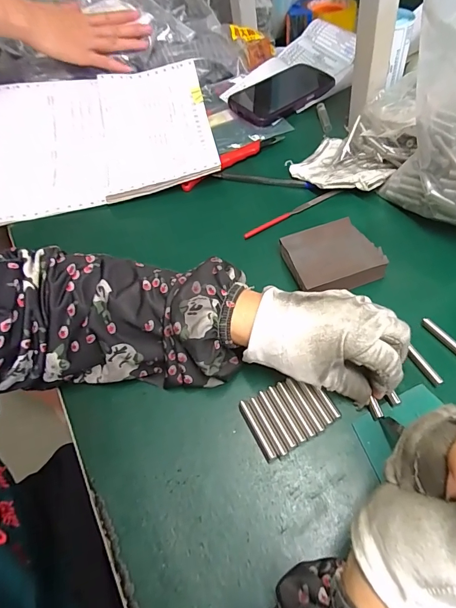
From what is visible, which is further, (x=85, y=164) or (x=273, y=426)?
(x=85, y=164)

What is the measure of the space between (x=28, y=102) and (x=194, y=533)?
58.9cm

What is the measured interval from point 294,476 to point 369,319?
4.74 inches

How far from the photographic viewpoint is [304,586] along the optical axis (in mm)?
183

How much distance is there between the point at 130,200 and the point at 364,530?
0.409 meters

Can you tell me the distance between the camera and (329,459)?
258 millimetres

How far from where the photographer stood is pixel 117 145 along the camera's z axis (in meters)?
0.517

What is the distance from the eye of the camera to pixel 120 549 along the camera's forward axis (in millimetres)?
253

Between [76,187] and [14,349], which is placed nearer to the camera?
[14,349]

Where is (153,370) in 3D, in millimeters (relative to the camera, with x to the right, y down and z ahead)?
(-55, 53, 316)

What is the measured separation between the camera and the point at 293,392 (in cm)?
28.4

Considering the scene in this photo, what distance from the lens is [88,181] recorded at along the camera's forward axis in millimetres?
483

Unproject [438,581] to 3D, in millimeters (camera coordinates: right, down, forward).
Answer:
(77, 100, 128)

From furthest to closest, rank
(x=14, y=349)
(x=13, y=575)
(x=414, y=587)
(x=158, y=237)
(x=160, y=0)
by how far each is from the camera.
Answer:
1. (x=160, y=0)
2. (x=158, y=237)
3. (x=14, y=349)
4. (x=13, y=575)
5. (x=414, y=587)

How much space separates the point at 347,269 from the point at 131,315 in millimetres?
186

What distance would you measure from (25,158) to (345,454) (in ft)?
1.734

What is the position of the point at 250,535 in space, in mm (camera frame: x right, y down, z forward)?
(18, 148, 243)

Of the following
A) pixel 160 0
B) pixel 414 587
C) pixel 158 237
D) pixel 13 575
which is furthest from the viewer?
pixel 160 0

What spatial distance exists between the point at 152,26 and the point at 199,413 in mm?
587

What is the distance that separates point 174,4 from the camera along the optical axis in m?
0.663

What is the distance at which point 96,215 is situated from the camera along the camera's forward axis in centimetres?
46.7

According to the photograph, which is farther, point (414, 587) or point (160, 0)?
point (160, 0)

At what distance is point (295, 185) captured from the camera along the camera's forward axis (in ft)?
1.429
